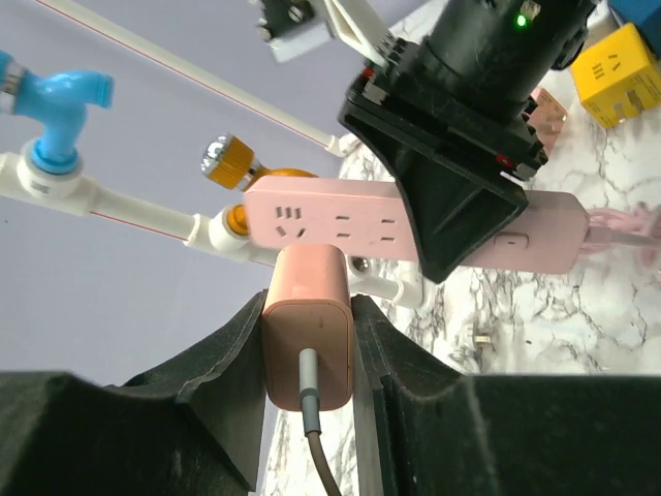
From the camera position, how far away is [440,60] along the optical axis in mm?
183

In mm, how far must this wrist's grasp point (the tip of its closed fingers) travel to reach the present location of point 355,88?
102

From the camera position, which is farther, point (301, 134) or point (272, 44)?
point (301, 134)

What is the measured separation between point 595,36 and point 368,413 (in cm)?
50.0

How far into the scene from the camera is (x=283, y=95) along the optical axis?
2.591 feet

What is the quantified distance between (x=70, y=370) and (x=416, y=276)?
0.516m

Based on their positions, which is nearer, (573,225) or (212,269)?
(573,225)

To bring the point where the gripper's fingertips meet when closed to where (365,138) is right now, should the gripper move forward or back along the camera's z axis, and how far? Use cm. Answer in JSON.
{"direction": "forward", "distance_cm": 4.3}

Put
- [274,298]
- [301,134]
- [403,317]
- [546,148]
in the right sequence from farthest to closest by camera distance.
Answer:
[301,134], [403,317], [546,148], [274,298]

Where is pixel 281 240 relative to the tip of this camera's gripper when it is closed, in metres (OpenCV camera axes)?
(-0.028, -0.027, 0.118)

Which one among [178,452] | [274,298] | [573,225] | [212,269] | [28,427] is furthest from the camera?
[212,269]

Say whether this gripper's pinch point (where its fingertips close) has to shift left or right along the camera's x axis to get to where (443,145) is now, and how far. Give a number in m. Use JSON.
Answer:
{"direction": "right", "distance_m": 0.057}

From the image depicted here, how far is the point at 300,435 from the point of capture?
0.693 meters

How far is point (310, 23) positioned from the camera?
188 mm

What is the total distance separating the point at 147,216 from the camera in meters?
0.356

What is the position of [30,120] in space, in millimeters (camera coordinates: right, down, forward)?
(-418, -183, 551)

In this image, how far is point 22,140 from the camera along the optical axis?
550 millimetres

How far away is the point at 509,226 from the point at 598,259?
23.1cm

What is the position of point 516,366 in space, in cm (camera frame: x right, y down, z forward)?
(19.5, 12.0, 42.7)

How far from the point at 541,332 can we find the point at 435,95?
332 millimetres

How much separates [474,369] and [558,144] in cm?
27.6

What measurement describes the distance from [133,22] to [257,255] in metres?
0.491

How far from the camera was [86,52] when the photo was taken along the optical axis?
598 millimetres

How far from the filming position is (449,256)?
0.772 feet

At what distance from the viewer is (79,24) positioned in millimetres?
589

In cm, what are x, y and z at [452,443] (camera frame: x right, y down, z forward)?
(1.2, 1.8, 3.9)

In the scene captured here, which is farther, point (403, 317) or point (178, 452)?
point (403, 317)
